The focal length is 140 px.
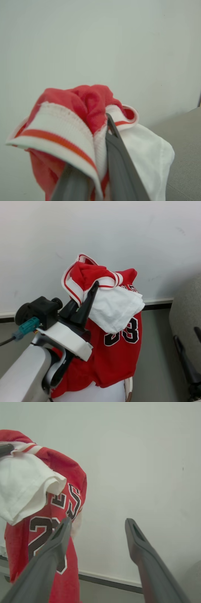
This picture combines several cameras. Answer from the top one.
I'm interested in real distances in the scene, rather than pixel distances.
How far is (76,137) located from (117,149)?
23 mm

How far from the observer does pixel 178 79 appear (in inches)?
42.13

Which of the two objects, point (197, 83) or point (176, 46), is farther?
point (197, 83)

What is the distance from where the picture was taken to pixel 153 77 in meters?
0.861

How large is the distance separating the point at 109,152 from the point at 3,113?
1.486 ft

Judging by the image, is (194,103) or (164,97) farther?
(194,103)

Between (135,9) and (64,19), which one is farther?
(135,9)

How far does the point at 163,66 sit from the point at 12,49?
83.5 cm

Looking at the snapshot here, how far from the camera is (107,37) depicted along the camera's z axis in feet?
1.924

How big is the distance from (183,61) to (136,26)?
595mm

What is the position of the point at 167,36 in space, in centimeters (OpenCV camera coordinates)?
(40.4, -39.0, 84.8)

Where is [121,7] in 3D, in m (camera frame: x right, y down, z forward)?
(0.087, -0.395, 0.593)

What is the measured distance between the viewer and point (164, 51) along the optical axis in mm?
867

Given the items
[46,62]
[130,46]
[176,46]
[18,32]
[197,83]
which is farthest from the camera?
[197,83]

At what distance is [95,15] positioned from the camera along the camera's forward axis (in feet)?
1.733

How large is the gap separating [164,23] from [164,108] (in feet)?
1.861

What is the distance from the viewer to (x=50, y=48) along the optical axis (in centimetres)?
45.4

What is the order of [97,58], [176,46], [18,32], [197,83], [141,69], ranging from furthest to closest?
[197,83], [176,46], [141,69], [97,58], [18,32]

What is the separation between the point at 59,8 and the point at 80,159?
0.519 m

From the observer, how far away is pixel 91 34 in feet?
1.765

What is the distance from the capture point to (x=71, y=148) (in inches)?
2.36

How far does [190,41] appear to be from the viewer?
104.1 centimetres

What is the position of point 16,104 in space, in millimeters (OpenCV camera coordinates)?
(-269, 11, 422)
